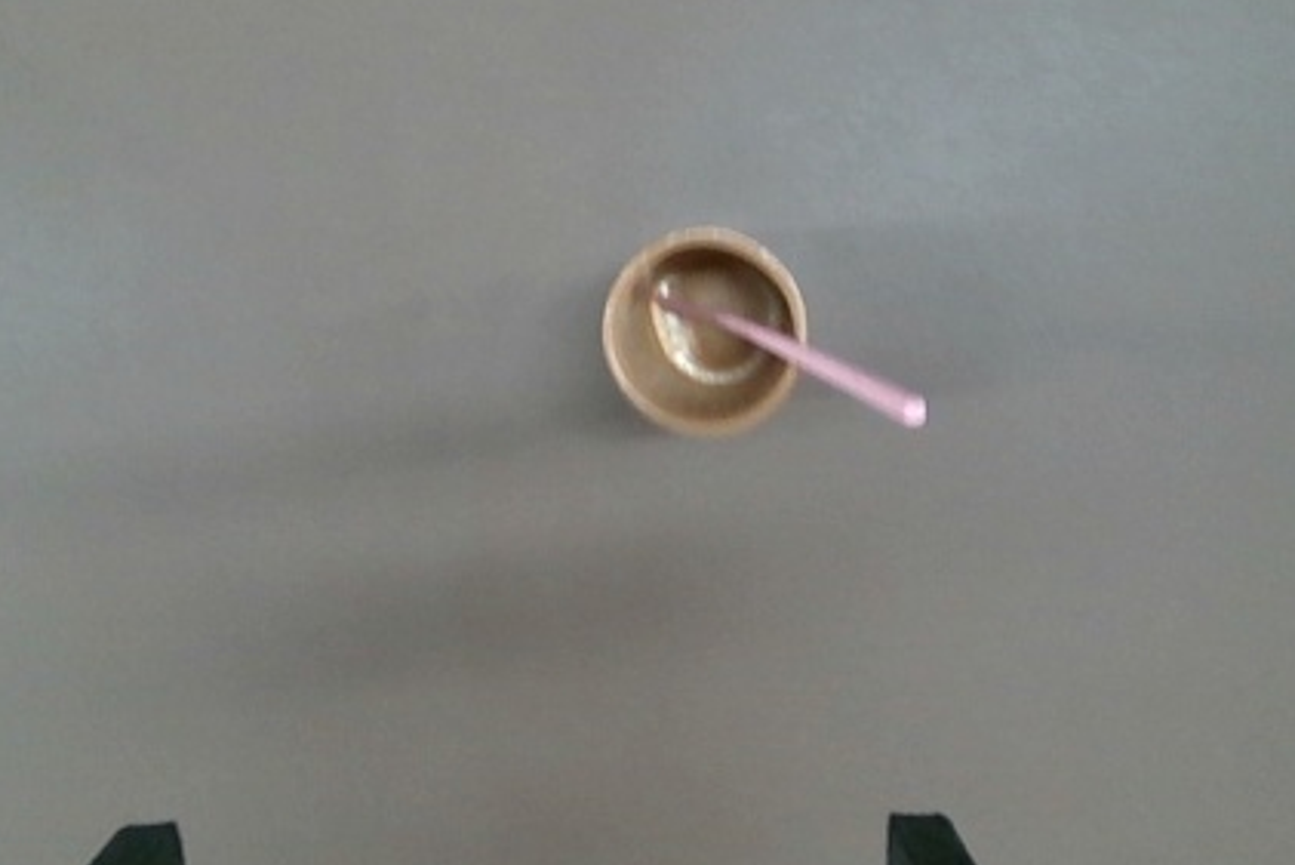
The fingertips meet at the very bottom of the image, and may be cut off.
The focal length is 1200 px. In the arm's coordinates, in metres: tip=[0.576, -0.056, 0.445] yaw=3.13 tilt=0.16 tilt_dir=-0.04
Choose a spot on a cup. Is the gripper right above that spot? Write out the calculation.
Cup: at (702, 383)
Spot straight below the gripper: (724, 425)
Offset right in the picture ~ -0.009 m
Offset up in the picture ~ 0.024 m
Picture right, in the arm's axes = (cos(yaw), sin(yaw)) = (cos(3.13), sin(3.13)) = (-1.000, 0.012)
Picture up, in the arm's axes = (-sin(yaw), cos(yaw)) = (-0.012, -1.000)
Move = offset right * picture right + offset up * picture up = -0.009 * (-1.000, 0.012) + 0.024 * (-0.012, -1.000) = (0.009, -0.024) m
New position = tip + move = (0.576, -0.056) + (0.009, -0.024) = (0.585, -0.080) m
Distance to move = sqrt(0.009**2 + (-0.024)**2) = 0.026 m
Lined up (within 0.02 m)? 0.026 >= 0.02, so no
